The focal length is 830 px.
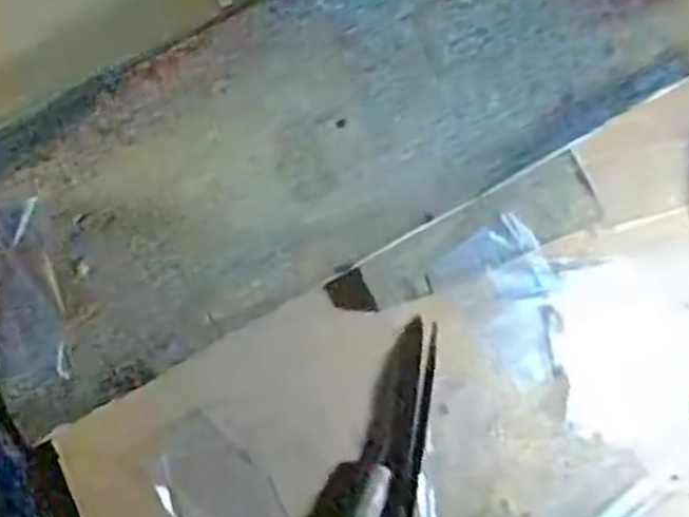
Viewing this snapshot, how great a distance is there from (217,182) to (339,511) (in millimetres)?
210

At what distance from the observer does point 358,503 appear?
0.512 metres

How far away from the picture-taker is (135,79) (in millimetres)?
491

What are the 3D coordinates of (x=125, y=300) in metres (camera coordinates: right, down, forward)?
(-0.128, 0.024, 0.473)

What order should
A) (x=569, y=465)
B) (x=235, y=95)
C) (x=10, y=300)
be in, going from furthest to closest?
1. (x=569, y=465)
2. (x=235, y=95)
3. (x=10, y=300)

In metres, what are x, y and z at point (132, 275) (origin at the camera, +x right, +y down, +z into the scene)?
(-0.124, 0.010, 0.474)

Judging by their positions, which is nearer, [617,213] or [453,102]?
[453,102]

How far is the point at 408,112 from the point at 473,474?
0.228 meters

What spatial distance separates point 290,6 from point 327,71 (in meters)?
0.046

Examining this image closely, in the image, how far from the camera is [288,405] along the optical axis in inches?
20.65

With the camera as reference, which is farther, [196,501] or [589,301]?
[589,301]

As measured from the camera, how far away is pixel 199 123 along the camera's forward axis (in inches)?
19.46

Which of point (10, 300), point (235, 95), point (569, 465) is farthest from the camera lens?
point (569, 465)

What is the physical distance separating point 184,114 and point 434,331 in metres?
0.207

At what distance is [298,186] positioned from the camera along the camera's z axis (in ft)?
1.649

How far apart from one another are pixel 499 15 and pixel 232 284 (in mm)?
236

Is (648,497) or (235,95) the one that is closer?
(235,95)

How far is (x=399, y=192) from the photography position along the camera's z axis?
51.5cm

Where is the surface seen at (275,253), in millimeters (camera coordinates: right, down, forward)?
(-42, -3, 494)

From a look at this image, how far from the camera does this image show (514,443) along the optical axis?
1.829 ft

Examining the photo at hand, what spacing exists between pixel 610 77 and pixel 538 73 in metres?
0.043

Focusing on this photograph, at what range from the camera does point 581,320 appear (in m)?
0.581

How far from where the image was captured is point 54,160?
0.472m
